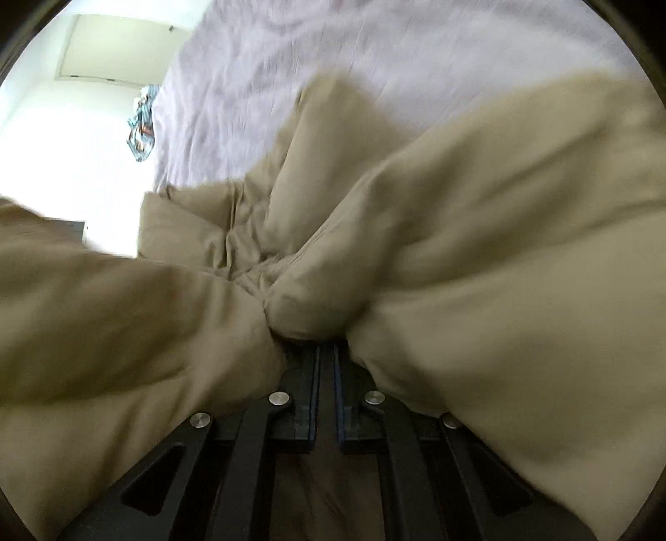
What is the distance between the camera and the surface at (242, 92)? Roughly 12.6 inches.
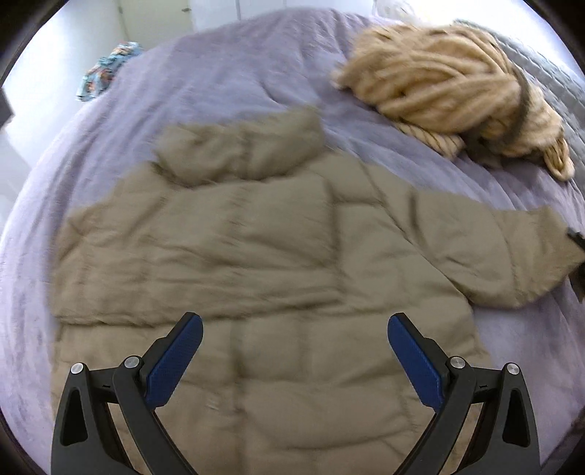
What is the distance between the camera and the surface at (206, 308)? Roughly 7.5 inches.
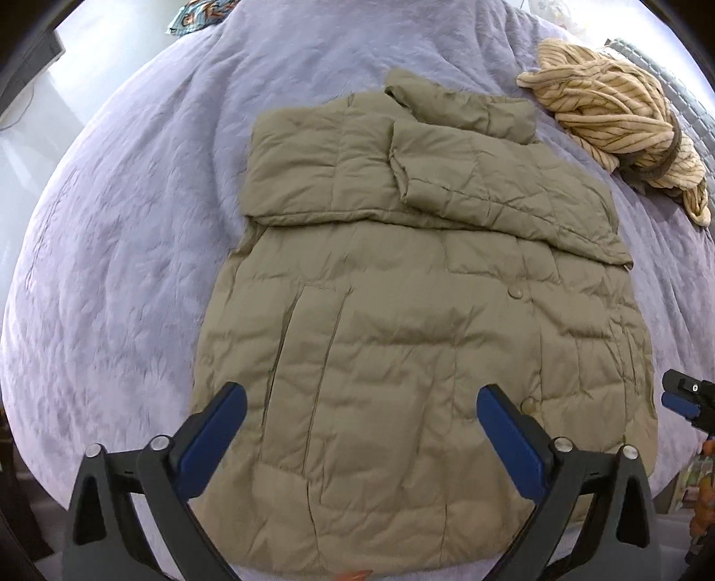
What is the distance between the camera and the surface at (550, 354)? Roughly 8.1 inches.
